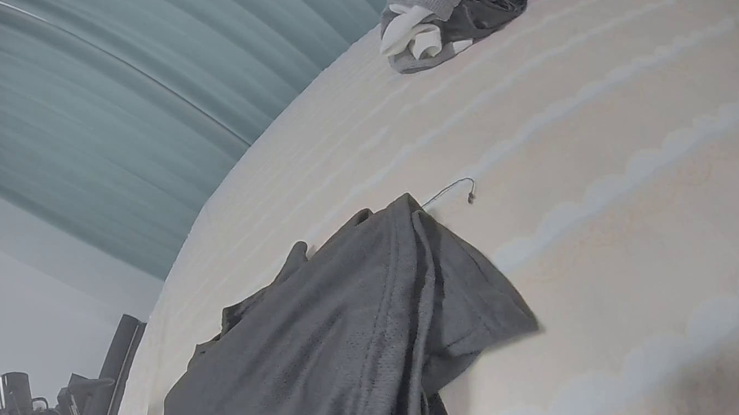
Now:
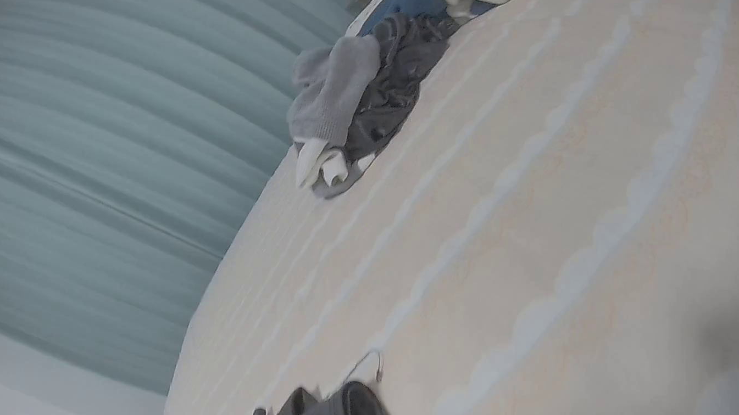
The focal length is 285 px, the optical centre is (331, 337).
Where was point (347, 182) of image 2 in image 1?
[437, 59]
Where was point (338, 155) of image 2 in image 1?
[435, 30]
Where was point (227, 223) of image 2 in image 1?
[265, 111]
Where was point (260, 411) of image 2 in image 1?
[301, 245]
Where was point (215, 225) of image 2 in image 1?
[253, 112]
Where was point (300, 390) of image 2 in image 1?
[365, 211]
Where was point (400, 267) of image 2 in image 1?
[501, 117]
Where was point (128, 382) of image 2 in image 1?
[129, 262]
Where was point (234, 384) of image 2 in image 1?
[262, 238]
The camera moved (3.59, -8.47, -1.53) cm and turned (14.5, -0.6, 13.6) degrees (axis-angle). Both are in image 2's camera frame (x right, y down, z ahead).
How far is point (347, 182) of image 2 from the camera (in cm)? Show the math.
Same point in image 1: (437, 59)
Lens distortion: too large to triangulate
Estimated depth ≈ 33.3 cm
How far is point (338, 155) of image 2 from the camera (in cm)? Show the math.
Same point in image 1: (435, 30)
Lens distortion: too large to triangulate
Estimated depth ≈ 31.1 cm
